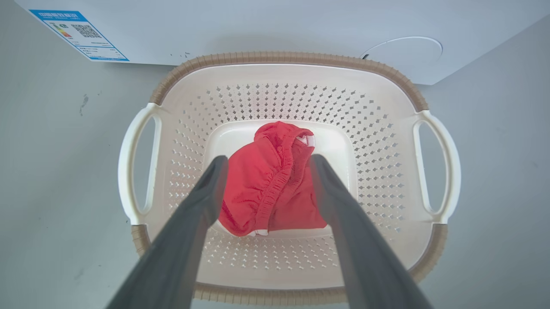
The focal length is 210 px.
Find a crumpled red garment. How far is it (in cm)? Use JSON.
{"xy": [268, 193], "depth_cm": 26.3}
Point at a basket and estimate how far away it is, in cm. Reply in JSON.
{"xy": [291, 58], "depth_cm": 23.9}
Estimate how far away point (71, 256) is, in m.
0.326
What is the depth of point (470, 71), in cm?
41.2
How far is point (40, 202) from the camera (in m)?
0.339
